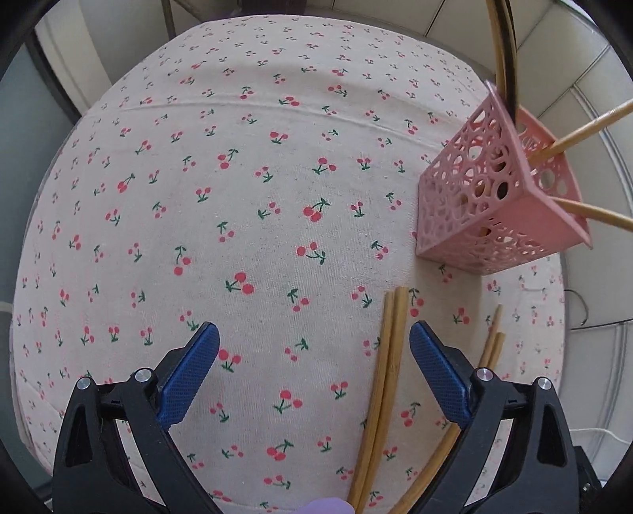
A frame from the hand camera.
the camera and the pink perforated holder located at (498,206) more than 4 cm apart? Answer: Yes
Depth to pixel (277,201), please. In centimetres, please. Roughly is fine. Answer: About 15 cm
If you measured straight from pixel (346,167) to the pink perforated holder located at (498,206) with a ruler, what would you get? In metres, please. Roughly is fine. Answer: About 0.11 m
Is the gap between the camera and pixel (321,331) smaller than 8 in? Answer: Yes
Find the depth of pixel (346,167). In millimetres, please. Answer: About 166 mm
